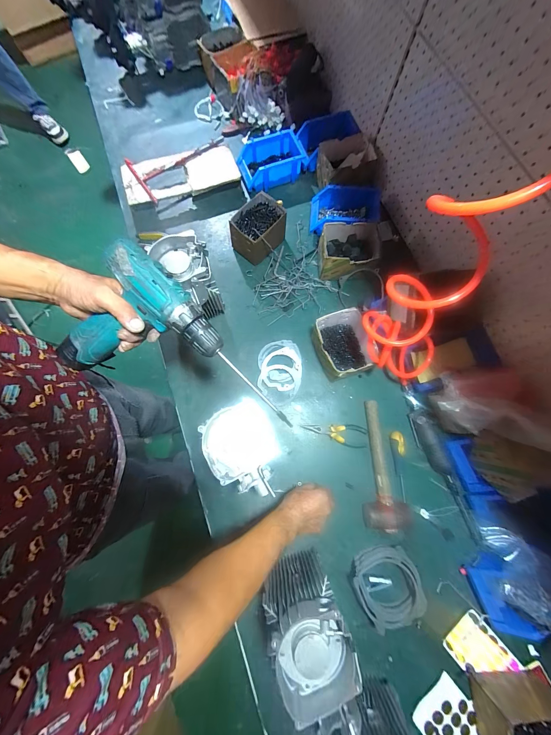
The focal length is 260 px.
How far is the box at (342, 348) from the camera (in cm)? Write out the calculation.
Edges: (332, 312), (350, 376)
Physical size across the view ≈ 16.2 cm
Size in the image = √((350 − 332)² + (376 − 312)²) = 66 px
Distance = focal length × physical size / size in the image = 260 × 16.2 / 66 = 63.8 cm
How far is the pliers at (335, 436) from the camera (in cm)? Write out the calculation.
Edges: (306, 424), (365, 436)
Physical size across the view ≈ 14.4 cm
Size in the image = √((365 − 306)² + (436 − 424)²) = 60 px
Distance = focal length × physical size / size in the image = 260 × 14.4 / 60 = 62.4 cm
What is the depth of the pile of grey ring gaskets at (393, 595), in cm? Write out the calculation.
Edges: (374, 547), (403, 628)
Physical size across the view ≈ 17.5 cm
Size in the image = √((403 − 374)² + (628 − 547)²) = 86 px
Distance = focal length × physical size / size in the image = 260 × 17.5 / 86 = 52.9 cm
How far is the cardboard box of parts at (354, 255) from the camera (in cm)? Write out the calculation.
Edges: (318, 251), (380, 251)
Physical size across the view ≈ 16.7 cm
Size in the image = 380 − 318 = 62 px
Distance = focal length × physical size / size in the image = 260 × 16.7 / 62 = 70.0 cm
